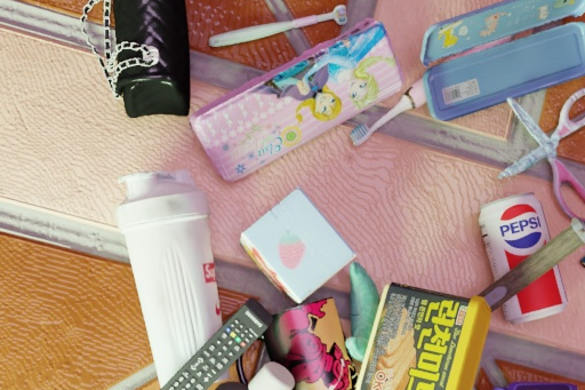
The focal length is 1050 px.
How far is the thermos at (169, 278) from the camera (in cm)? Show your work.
Edges: (124, 176), (175, 373)
Physical size across the line of sight ≈ 20.9 cm
Size in pixels = √((175 - 124)² + (373 - 176)²) = 203 px
Distance = focal length × physical size / size in pixels = 1050 × 20.9 / 203 = 108.1 cm
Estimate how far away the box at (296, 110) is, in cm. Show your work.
Edges: (205, 153), (392, 49)
Physical size across the line of sight ≈ 22.9 cm
Size in pixels = √((392 - 205)² + (153 - 49)²) = 214 px
Distance = focal length × physical size / size in pixels = 1050 × 22.9 / 214 = 112.4 cm
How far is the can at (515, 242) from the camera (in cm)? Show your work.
Edges: (505, 197), (540, 319)
Physical size across the line of sight ≈ 13.7 cm
Size in pixels = √((540 - 505)² + (319 - 197)²) = 127 px
Distance = focal length × physical size / size in pixels = 1050 × 13.7 / 127 = 113.3 cm
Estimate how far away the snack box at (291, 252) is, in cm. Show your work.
Edges: (265, 212), (324, 284)
Physical size across the line of sight ≈ 9.6 cm
Size in pixels = √((324 - 265)² + (284 - 212)²) = 93 px
Distance = focal length × physical size / size in pixels = 1050 × 9.6 / 93 = 108.4 cm
